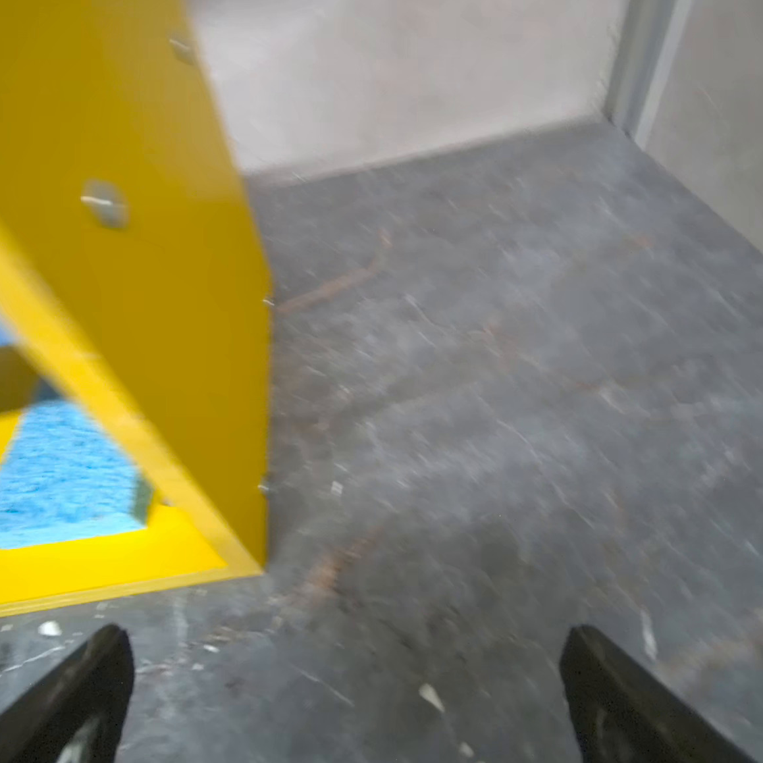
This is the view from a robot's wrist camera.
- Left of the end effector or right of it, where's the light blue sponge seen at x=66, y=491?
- left
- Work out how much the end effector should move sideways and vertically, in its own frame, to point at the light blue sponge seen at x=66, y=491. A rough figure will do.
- Left: 13 centimetres, down: 4 centimetres.
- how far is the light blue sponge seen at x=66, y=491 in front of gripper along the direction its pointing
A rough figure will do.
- Roughly 10 centimetres.
